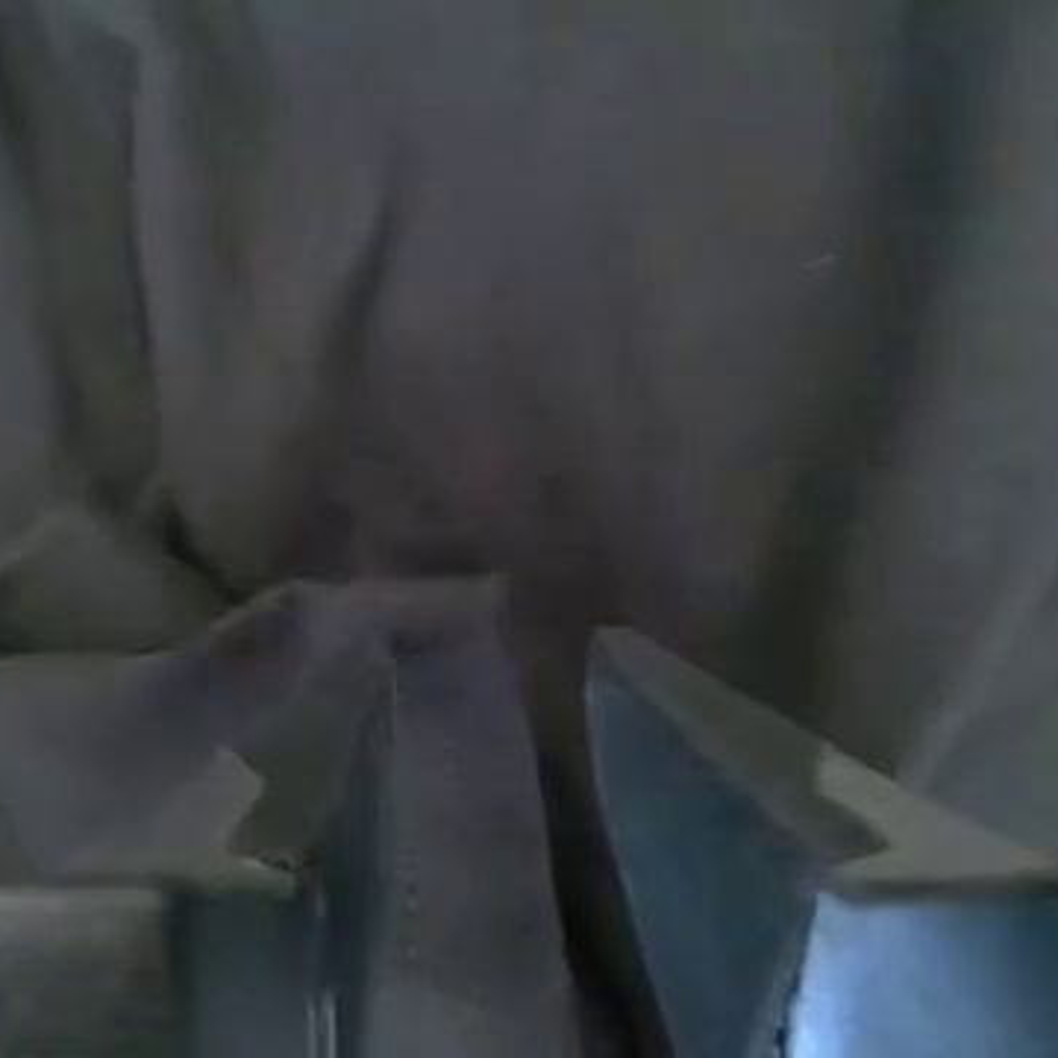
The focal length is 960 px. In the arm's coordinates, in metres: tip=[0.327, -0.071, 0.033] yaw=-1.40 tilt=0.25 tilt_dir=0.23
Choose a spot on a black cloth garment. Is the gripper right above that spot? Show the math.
Black cloth garment: at (753, 327)
Spot straight below the gripper: (473, 639)
Gap right in the picture ≈ 0.038 m
Gap up in the picture ≈ 0.044 m
Picture right, in the arm's axes = (cos(yaw), sin(yaw)) = (cos(-1.40), sin(-1.40)) = (0.170, -0.985)
Picture up, in the arm's axes = (-sin(yaw), cos(yaw)) = (0.985, 0.170)
Move = gap right · picture right + gap up · picture up = 0.038 · (0.170, -0.985) + 0.044 · (0.985, 0.170) = (0.050, -0.030) m
Goal = tip + move = (0.327, -0.071) + (0.050, -0.030) = (0.377, -0.101) m
Distance to move = √(0.050² + (-0.030)²) = 0.058 m
Lined up (within 0.02 m)? 0.058 ≥ 0.02, so no
